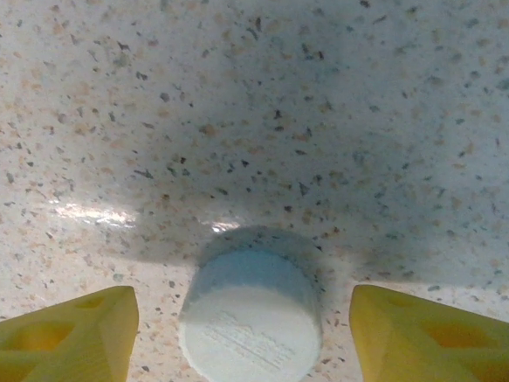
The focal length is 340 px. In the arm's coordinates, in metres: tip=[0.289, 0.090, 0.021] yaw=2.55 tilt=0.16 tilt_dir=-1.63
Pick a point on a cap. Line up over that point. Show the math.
Cap: pixel (250, 316)
Going straight down, the gripper lands at: (242, 302)
Gap right in the picture ≈ 0.002 m
Gap up in the picture ≈ -0.003 m
Picture right, in the arm's axes = (cos(yaw), sin(yaw)) = (cos(2.55), sin(2.55)) = (-0.830, 0.558)
Picture up, in the arm's axes = (-sin(yaw), cos(yaw)) = (-0.558, -0.830)
Move = gap right × picture right + gap up × picture up = 0.002 × (-0.830, 0.558) + (-0.003) × (-0.558, -0.830) = (0.000, 0.004) m
New position = tip + move = (0.289, 0.090) + (0.000, 0.004) = (0.289, 0.094) m
Length of the move = √(0.000² + 0.004²) = 0.004 m
Already lined up (within 0.02 m)? 0.004 < 0.02, so yes
